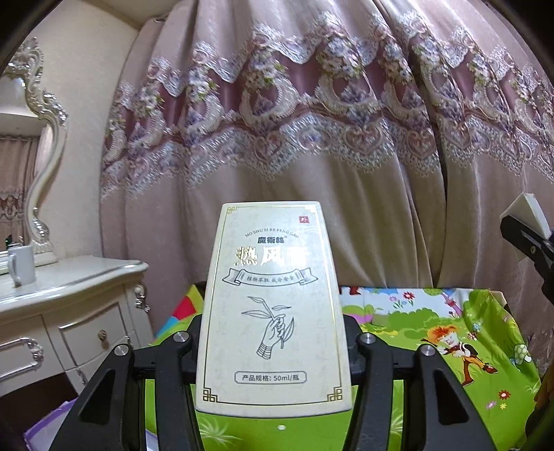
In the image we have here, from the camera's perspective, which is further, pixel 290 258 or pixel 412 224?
pixel 412 224

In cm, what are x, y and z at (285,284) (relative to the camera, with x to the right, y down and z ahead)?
(0.5, 1.7, 7.9)

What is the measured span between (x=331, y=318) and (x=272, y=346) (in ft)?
0.076

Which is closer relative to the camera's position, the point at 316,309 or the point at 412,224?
the point at 316,309

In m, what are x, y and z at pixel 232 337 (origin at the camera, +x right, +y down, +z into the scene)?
(-0.014, 0.034, 0.068)

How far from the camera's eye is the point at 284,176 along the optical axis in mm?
637

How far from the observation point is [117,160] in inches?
27.61

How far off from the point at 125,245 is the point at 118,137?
49.7 cm

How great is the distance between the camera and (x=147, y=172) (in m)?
0.665

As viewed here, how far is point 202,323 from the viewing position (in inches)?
2.79

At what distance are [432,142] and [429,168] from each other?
8.5 cm

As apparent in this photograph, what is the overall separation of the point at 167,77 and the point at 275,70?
48.1 cm

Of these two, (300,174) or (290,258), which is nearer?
(290,258)

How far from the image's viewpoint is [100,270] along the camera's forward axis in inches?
16.53

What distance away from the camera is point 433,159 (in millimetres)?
481

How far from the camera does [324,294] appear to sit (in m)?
0.076

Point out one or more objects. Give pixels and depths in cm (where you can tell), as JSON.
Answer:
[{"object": "cream carton", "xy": [274, 305], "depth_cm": 7.4}, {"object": "green cartoon-patterned tabletop", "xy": [433, 333], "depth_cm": 41.7}, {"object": "white dresser", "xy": [69, 312]}, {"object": "mug", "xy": [21, 264]}, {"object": "pink embroidered curtain", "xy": [312, 121], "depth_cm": 60.8}]

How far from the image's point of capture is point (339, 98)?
53.7cm
